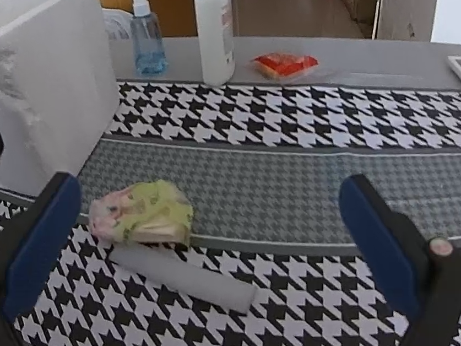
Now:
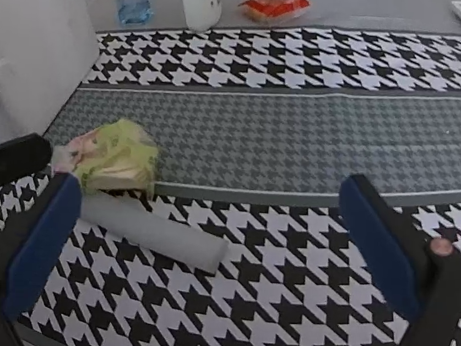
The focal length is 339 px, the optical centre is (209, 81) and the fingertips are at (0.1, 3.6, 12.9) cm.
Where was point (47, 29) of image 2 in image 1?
[77, 84]
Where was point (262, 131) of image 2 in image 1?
[280, 188]
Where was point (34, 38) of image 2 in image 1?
[66, 94]
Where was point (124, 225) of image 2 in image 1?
[162, 273]
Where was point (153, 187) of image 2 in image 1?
[188, 240]
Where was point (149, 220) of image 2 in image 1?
[186, 269]
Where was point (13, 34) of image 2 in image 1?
[47, 91]
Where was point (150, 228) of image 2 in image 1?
[186, 276]
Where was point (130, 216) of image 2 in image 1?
[167, 266]
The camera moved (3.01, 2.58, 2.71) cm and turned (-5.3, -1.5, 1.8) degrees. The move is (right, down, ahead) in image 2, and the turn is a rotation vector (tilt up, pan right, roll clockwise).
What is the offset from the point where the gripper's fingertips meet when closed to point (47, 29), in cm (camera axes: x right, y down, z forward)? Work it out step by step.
Same point in image 1: (77, 84)
Lens distortion: too large to triangulate
Depth: about 28.4 cm
Right of the camera: about -14.9 cm
Down from the camera: about -4.8 cm
From the fingertips = (right, down, depth) - fingertips = (-14.9, -4.8, 28.4) - (0.1, 3.6, 12.9) = (-15.0, -8.4, 15.5) cm
Between the fingers? no
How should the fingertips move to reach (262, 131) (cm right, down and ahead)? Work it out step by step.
Same point in image 1: (280, 188)
Lens distortion: too large to triangulate
Depth: about 25.5 cm
Right of the camera = (x - centre x) * depth / focal length = (262 - 209) * 25.5 / 339 = 4.0 cm
Down from the camera = (y - centre y) * depth / focal length = (131 - 81) * 25.5 / 339 = 3.8 cm
From the fingertips = (right, down, depth) - fingertips = (4.0, 3.8, 25.5) - (0.1, 3.6, 12.9) = (3.9, 0.2, 12.6) cm
Between the fingers? no
